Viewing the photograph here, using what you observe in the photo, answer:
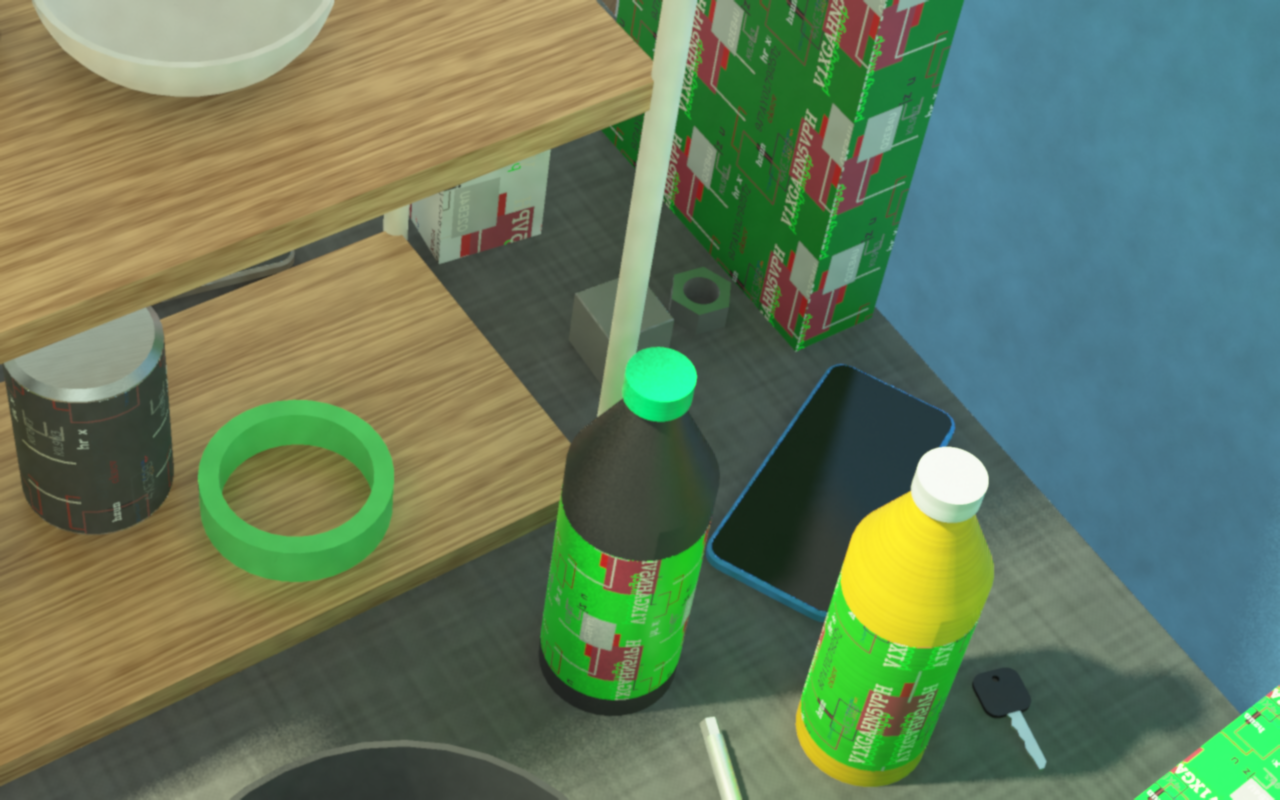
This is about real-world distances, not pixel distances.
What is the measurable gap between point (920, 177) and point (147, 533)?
718 mm

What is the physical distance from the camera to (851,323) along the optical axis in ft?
4.106

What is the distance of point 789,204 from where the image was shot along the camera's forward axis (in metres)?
1.184

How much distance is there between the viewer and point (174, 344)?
1.169m

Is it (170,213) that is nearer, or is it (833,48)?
(170,213)

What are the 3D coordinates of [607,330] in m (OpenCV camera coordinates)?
(-0.017, -0.037, 1.179)

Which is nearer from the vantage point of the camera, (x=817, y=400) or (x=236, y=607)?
(x=236, y=607)

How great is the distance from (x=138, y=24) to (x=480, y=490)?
32.4 centimetres

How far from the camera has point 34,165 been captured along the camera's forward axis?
33.71 inches

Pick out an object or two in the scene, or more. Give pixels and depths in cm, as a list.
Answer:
- nut [702,289]: 125.1 cm

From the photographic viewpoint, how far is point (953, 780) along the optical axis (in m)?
1.072

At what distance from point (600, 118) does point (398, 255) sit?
0.328 meters

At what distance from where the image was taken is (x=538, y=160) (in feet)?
4.015

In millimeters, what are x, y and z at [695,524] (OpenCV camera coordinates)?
(24, 54, 969)

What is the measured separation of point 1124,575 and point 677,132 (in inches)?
20.75

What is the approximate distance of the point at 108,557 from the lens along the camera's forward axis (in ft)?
3.538

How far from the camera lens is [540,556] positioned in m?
1.128

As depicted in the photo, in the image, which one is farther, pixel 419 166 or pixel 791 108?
pixel 791 108
